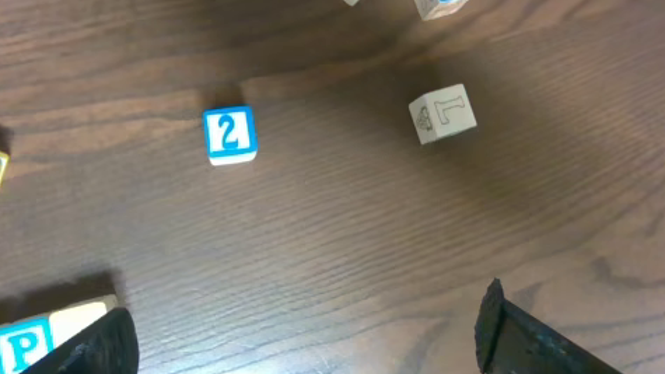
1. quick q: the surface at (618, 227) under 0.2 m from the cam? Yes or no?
No.
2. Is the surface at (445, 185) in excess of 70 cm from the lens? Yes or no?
No.
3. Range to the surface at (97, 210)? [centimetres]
27.8 cm.
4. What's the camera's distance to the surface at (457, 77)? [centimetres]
34.3 cm.
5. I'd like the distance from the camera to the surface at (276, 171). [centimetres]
30.6 cm.
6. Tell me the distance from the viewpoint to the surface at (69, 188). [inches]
10.8 in.
